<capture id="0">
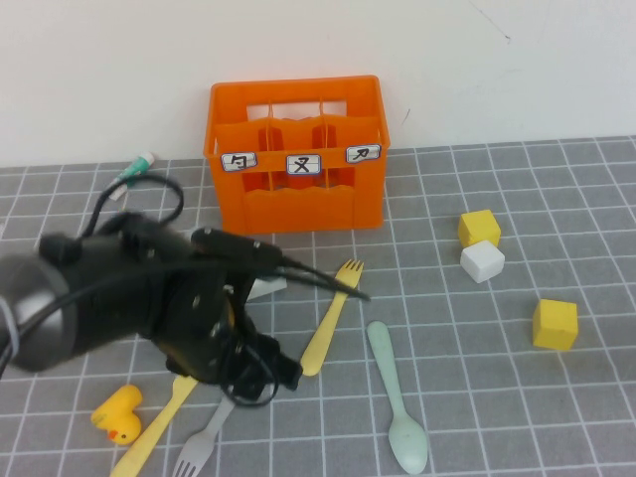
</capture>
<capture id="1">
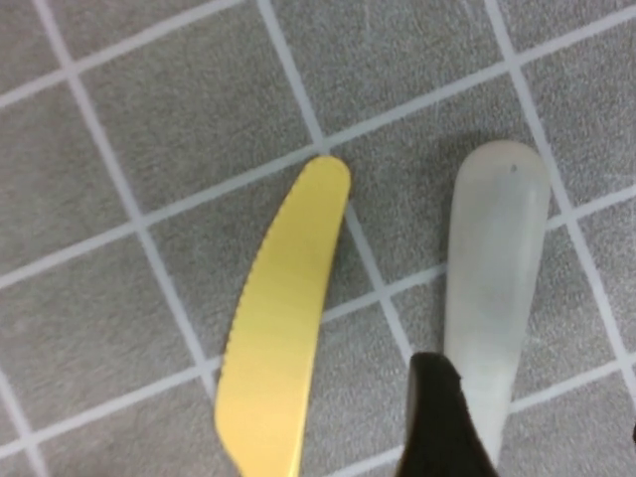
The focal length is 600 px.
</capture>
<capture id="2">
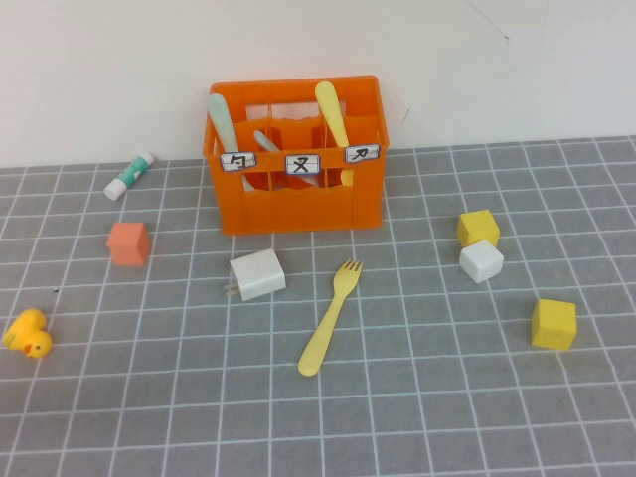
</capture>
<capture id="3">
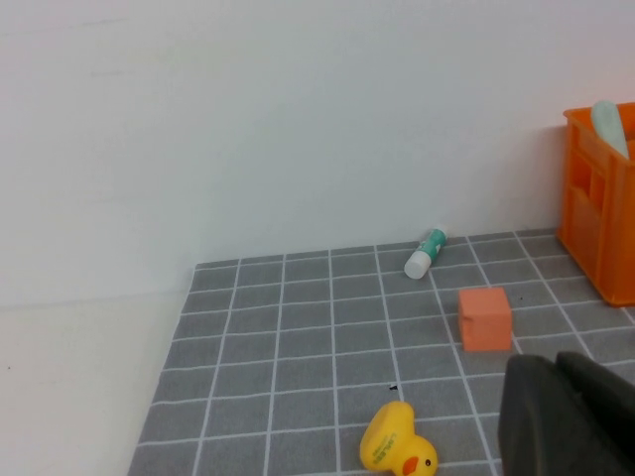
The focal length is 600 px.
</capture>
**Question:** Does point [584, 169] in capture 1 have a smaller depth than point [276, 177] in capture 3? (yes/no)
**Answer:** Yes

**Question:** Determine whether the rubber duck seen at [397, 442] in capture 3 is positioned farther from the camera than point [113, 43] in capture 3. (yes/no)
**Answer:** No

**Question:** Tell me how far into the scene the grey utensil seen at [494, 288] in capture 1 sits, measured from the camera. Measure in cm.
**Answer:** 15.2 cm

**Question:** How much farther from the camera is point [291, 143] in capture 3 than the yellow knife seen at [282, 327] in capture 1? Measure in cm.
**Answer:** 45.4 cm

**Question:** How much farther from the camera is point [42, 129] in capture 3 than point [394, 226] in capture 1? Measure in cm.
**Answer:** 44.5 cm

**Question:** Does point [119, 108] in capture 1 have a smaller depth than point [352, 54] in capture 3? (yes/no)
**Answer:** Yes

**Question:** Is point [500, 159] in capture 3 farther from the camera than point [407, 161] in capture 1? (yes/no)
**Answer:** Yes

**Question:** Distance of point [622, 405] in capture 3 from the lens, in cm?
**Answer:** 9.0 cm

